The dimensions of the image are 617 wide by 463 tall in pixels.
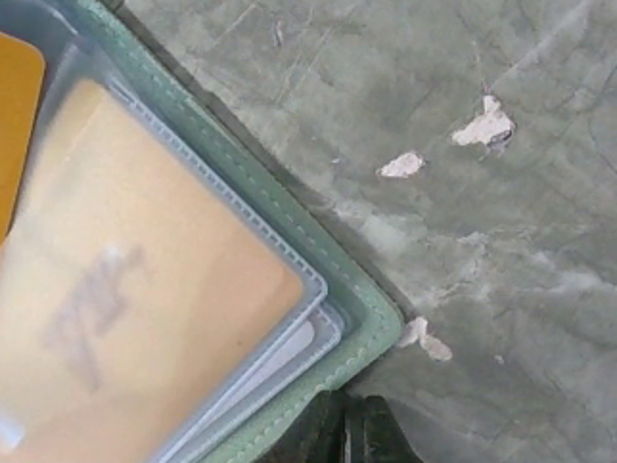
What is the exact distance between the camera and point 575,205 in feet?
0.42

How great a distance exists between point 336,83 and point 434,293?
1.63 inches

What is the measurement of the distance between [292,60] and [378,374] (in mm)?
61

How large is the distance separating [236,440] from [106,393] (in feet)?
0.09

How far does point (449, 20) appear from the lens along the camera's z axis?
0.412 ft

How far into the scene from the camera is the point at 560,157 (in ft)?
0.41

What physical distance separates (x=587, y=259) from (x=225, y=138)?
0.224 ft

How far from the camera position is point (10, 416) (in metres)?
0.16

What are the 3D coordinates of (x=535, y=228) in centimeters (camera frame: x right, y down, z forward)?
(4.0, -0.1, 13.0)

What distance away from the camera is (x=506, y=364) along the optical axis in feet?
0.45

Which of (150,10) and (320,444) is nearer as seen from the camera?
(320,444)

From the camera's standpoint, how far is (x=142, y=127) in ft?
0.46

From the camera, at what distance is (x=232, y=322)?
0.464 feet

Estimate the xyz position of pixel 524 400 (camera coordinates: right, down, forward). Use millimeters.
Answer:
(41, 32, 139)

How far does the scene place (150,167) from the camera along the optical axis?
140 mm

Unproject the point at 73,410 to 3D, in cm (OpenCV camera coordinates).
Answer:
(-4.8, 3.7, 15.5)

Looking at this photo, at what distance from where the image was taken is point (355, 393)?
0.485ft

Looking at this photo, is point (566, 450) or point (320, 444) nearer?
point (320, 444)

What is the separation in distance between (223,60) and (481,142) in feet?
0.16
